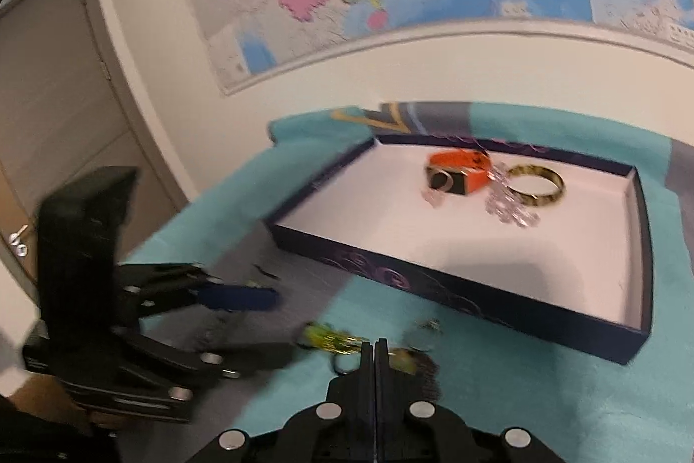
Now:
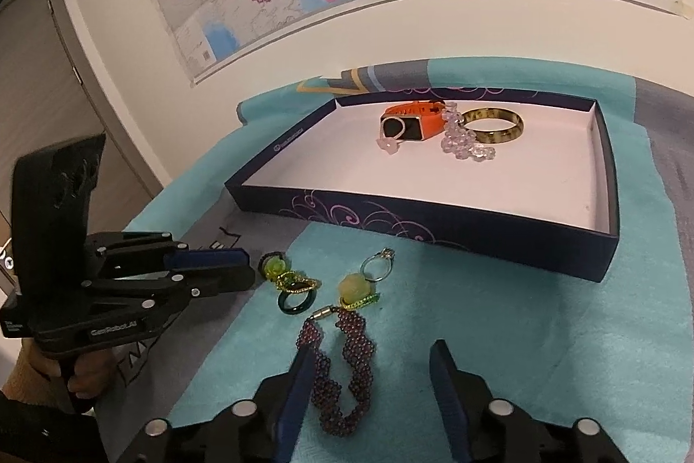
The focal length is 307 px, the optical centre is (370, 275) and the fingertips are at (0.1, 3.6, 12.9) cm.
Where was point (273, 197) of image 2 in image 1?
[315, 244]
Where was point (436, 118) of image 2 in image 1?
[481, 174]
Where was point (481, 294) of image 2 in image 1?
[521, 373]
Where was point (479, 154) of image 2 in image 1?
[523, 221]
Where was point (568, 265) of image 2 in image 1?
[601, 349]
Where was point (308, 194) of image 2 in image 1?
[357, 253]
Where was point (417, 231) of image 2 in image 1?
[465, 305]
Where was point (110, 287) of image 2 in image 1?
[140, 348]
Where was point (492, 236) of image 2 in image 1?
[535, 319]
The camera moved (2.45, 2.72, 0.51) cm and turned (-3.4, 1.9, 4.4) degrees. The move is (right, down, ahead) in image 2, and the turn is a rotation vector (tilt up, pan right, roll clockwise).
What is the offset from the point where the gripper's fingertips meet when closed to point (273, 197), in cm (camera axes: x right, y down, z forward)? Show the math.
In image 1: (315, 244)
Lens distortion: too large to triangulate
Depth by eye ≈ 22.3 cm
Right of the camera ≈ -7.5 cm
Down from the camera ≈ -6.1 cm
Offset = (right, down, depth) − fingertips = (-7.5, -6.1, 22.3) − (0.1, 3.6, 12.9) = (-7.6, -9.7, 9.4) cm
Between the fingers? no
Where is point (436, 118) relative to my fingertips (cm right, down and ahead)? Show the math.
In image 1: (481, 174)
Lens distortion: too large to triangulate
Depth by eye ≈ 24.0 cm
Right of the camera ≈ 5.8 cm
Down from the camera ≈ -13.8 cm
Offset = (right, down, depth) − fingertips = (5.8, -13.8, 24.0) − (0.1, 3.6, 12.9) = (5.7, -17.4, 11.1) cm
Between the fingers? no
